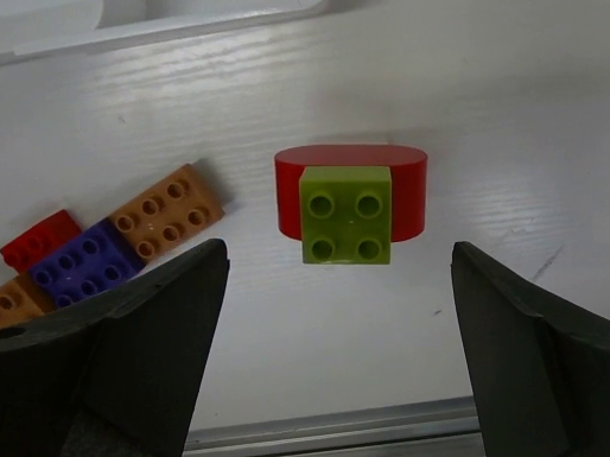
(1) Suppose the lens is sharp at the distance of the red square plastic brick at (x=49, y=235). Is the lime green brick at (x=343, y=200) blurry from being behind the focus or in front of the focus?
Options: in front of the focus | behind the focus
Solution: in front of the focus
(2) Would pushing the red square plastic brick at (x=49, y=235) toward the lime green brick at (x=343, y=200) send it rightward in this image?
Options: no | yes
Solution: yes
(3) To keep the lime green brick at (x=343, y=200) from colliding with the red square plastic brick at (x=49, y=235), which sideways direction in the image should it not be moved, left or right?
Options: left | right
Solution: left
